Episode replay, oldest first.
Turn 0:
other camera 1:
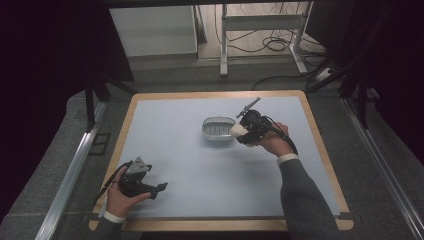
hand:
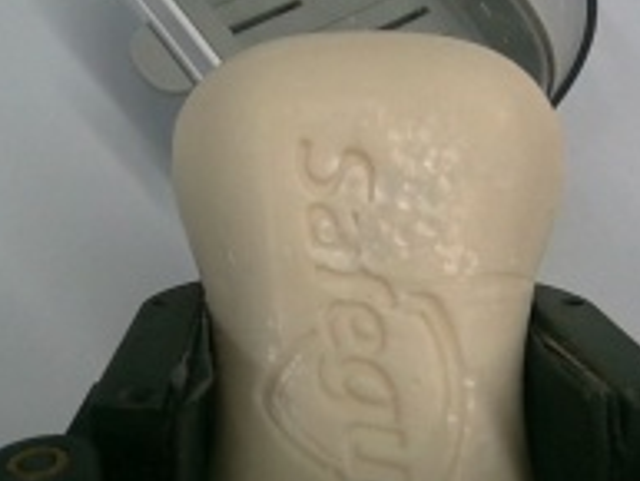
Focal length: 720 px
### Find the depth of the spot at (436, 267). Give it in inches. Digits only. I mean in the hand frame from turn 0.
3.2

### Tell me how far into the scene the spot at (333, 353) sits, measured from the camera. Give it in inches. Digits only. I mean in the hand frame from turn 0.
3.1

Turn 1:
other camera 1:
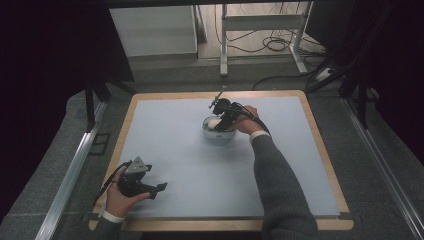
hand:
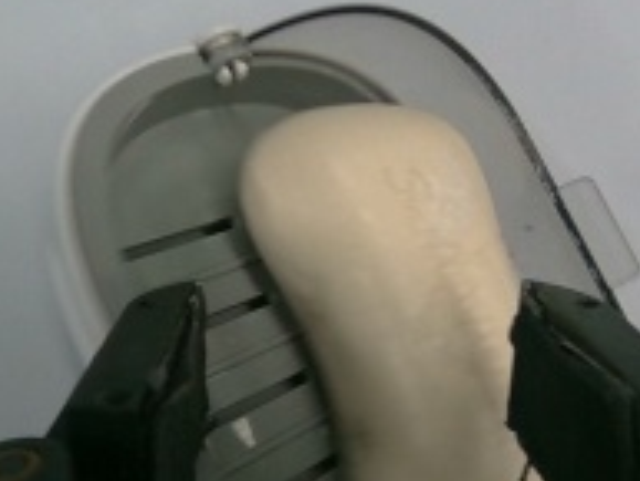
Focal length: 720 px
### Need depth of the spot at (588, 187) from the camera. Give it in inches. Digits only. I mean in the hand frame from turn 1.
7.6

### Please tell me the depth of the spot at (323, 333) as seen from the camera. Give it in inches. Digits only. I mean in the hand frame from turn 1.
5.0

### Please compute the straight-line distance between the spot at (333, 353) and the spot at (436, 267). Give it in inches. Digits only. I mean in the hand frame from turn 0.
0.6

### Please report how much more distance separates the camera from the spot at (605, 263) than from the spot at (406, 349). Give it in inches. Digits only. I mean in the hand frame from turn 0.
5.1

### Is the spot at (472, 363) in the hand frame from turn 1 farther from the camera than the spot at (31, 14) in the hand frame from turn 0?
No

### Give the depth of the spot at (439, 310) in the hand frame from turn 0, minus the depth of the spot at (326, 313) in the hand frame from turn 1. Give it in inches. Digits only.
-1.7

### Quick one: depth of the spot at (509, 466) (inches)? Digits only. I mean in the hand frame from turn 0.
3.2

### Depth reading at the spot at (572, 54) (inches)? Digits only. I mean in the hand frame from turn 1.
8.0

